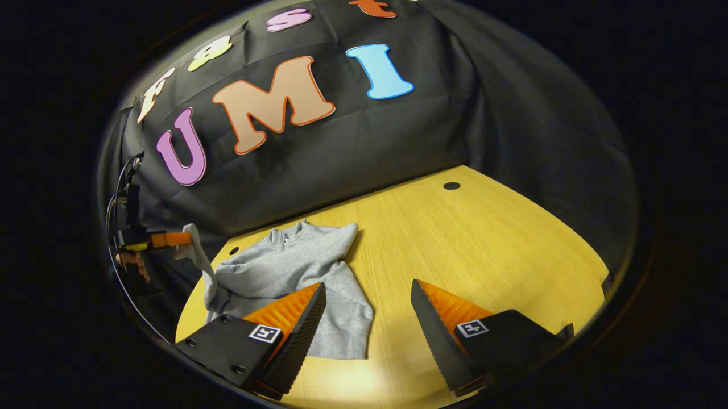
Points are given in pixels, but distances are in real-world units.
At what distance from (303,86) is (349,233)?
0.569m

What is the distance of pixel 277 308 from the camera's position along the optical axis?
0.316 ft

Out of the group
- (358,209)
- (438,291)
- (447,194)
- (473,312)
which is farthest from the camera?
(358,209)

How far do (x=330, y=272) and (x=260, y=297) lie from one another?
0.635 ft

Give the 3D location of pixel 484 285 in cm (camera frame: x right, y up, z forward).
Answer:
(19.0, -13.8, 22.0)

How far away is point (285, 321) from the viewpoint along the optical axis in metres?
0.082

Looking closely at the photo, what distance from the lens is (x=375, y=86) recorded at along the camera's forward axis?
0.506m

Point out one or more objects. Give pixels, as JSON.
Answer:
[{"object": "sweatshirt", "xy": [290, 267]}, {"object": "sleeve", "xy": [200, 261]}]

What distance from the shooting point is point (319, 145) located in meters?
0.573

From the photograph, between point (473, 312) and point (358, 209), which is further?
point (358, 209)

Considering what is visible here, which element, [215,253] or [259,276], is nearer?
[259,276]

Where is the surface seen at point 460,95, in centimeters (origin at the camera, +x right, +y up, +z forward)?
(38.6, 51.5, 51.9)

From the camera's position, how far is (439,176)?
0.626 m

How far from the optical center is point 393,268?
1.053 feet

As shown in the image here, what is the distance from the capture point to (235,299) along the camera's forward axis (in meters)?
0.318

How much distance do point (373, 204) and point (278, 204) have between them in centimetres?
36.1

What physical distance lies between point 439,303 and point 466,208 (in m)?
0.378

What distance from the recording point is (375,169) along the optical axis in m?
0.627
